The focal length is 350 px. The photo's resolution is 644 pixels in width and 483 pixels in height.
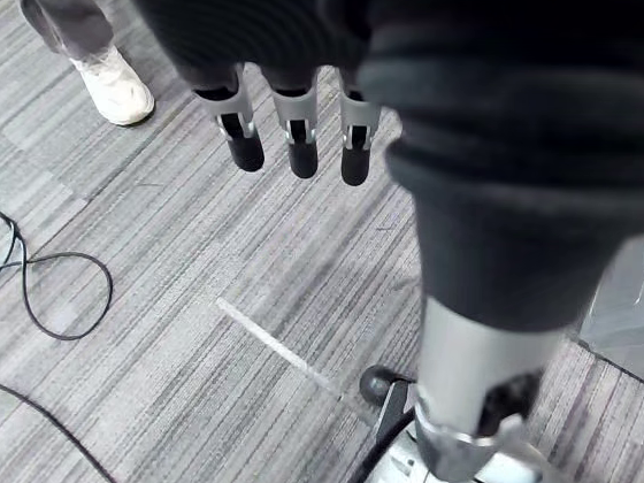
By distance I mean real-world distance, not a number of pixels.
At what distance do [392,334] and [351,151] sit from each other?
408 mm

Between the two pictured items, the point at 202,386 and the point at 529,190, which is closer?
the point at 529,190

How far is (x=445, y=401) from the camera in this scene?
0.107m

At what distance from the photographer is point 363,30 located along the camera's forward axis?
49 mm

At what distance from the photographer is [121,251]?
60.9cm

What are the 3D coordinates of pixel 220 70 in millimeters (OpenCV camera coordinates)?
(-21, -35, 73)

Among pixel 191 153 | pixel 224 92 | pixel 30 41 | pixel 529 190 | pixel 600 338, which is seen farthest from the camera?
pixel 30 41

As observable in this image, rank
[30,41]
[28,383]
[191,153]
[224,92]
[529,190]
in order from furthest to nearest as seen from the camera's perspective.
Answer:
[30,41]
[191,153]
[28,383]
[224,92]
[529,190]

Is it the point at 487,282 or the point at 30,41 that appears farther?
the point at 30,41

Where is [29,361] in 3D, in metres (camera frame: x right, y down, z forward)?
(-0.439, 0.181, 0.553)

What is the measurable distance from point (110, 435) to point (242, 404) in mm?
183

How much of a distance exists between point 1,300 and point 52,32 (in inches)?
17.96

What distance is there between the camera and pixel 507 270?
2.17 inches

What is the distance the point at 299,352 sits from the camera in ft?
1.697

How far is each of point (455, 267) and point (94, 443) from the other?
61.8 centimetres

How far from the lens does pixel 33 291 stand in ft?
1.958

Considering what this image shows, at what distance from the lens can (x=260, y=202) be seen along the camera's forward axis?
24.40 inches

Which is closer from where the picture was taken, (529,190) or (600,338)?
(529,190)

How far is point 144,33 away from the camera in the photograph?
808mm

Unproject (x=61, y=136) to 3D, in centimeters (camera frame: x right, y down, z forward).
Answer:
(-50.7, -20.5, 71.7)

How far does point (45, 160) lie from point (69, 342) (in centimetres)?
36.5

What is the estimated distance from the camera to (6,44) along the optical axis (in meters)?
0.840

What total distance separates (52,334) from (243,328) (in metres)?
0.293
